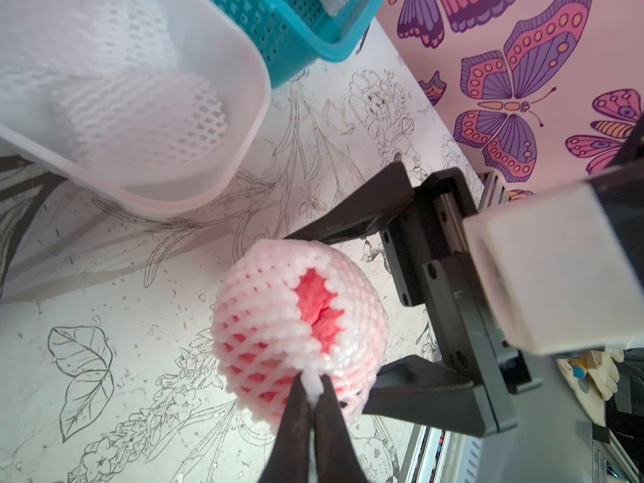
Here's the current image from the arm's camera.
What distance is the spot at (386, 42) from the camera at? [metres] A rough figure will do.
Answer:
0.45 metres
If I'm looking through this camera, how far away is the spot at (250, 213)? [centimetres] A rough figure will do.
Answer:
26 centimetres
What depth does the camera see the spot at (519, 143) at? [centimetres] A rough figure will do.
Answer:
53 centimetres
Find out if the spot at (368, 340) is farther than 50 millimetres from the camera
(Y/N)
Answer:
Y
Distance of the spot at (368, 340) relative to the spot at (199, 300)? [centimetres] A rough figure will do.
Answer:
17 centimetres
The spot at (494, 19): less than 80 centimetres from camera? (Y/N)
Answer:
Y
